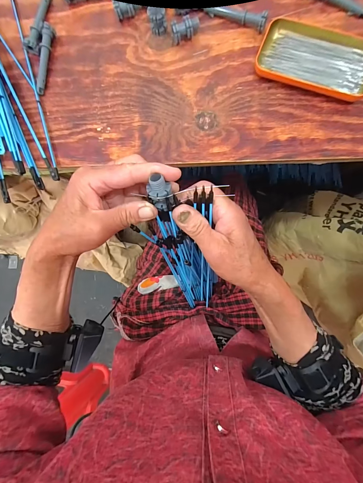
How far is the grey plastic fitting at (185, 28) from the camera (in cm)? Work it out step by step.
Edges: (171, 34), (199, 22)
Real size ≈ 4.1 cm
Apparent size = √((199 - 171)² + (34 - 22)²) = 30 px
Focal length ≈ 250 px
Distance = focal length · real size / apparent size = 250 · 4.1 / 30 = 34.2 cm
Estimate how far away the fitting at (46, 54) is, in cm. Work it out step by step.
Edges: (50, 24), (39, 95)
Real size ≈ 10.4 cm
Apparent size = √((50 - 39)² + (95 - 24)²) = 72 px
Distance = focal length · real size / apparent size = 250 · 10.4 / 72 = 36.1 cm
